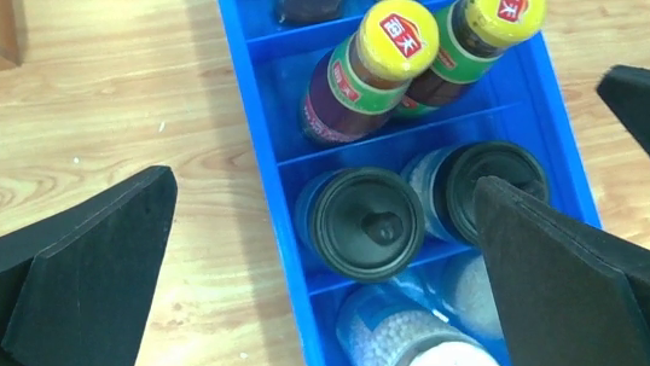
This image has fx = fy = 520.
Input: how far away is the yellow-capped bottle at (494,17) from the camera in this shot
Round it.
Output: 0.22 m
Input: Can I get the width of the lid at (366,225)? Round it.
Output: 0.06 m
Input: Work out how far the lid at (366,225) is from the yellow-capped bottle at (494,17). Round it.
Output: 0.12 m
